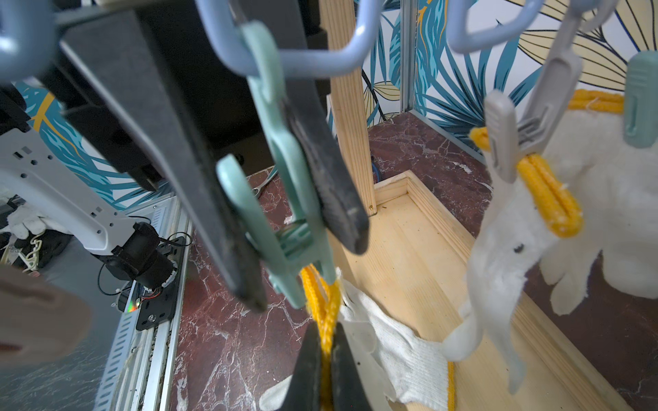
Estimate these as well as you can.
point x=293, y=322 camera distance	39.3 cm
lens-to-point x=427, y=370 distance	29.9 cm
point x=128, y=385 camera distance	38.6 cm
direct distance point x=455, y=144–point x=128, y=385	81.1 cm
camera depth of point x=70, y=42	5.9 cm
point x=401, y=227 depth (from camera)	45.8 cm
point x=455, y=144 depth	58.7 cm
point x=540, y=89 distance from lens	9.8 cm
